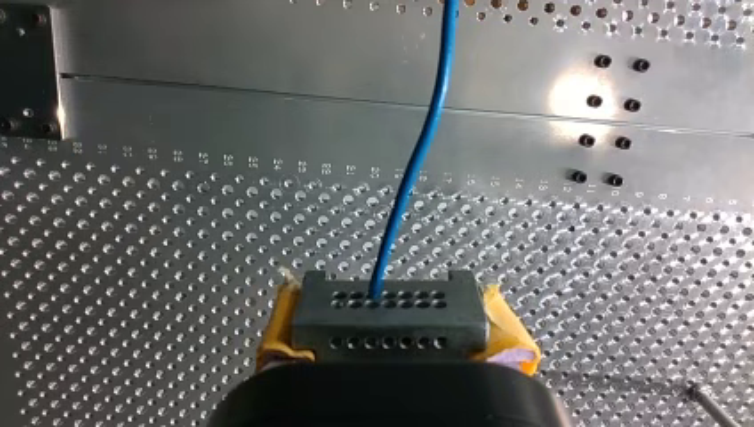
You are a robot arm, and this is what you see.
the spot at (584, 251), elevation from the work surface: 0 centimeters
